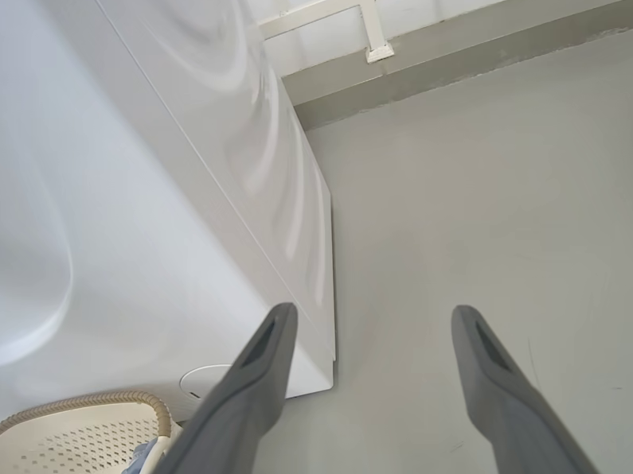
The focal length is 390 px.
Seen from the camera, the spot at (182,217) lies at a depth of 11.3 inches.
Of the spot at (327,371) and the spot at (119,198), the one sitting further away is the spot at (327,371).
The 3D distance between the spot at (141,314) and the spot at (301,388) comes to 7.7 inches.
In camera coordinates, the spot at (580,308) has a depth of 16.5 inches.
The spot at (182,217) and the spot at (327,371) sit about 10.1 inches from each other.
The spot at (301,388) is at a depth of 17.8 inches.
